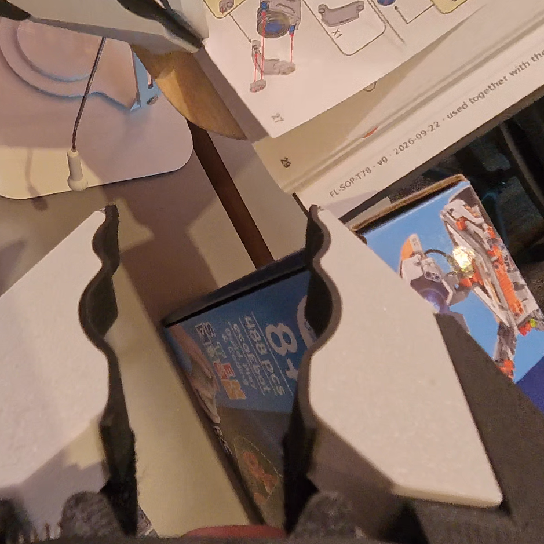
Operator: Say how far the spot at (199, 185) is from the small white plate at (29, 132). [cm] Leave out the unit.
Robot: 13.4
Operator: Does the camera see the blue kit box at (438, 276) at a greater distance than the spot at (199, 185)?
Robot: no
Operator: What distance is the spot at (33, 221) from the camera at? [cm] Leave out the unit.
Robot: 30.0
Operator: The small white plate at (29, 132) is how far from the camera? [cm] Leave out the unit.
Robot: 30.8
